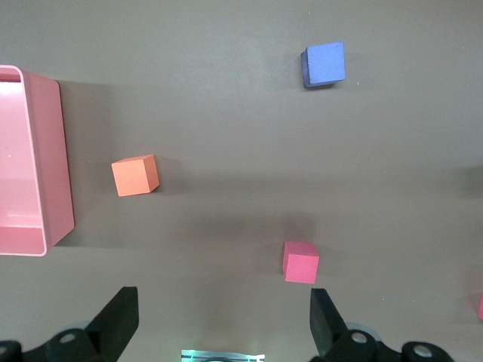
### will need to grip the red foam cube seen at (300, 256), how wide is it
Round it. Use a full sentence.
The red foam cube seen at (300, 256) has a width of 3 in.

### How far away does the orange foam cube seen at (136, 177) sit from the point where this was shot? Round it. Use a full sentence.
The orange foam cube seen at (136, 177) has a depth from the camera of 20 in.

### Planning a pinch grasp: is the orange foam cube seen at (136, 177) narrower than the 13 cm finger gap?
yes

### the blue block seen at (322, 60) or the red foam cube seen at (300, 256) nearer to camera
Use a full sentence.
Looking at the blue block seen at (322, 60) and the red foam cube seen at (300, 256), the camera sits closer to the blue block.

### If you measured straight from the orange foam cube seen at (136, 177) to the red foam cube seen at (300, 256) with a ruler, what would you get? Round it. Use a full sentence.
The direct distance between the orange foam cube seen at (136, 177) and the red foam cube seen at (300, 256) works out to 13 in.

